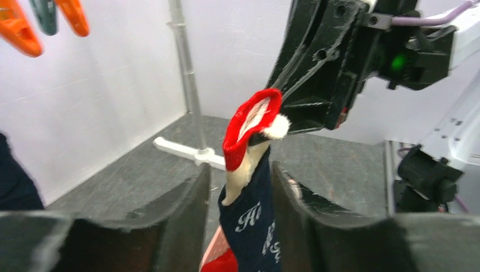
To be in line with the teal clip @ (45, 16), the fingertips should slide 20 centimeters to the left.
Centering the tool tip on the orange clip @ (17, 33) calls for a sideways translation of 17 centimeters to the left.
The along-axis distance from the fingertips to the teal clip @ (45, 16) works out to 18 centimeters.
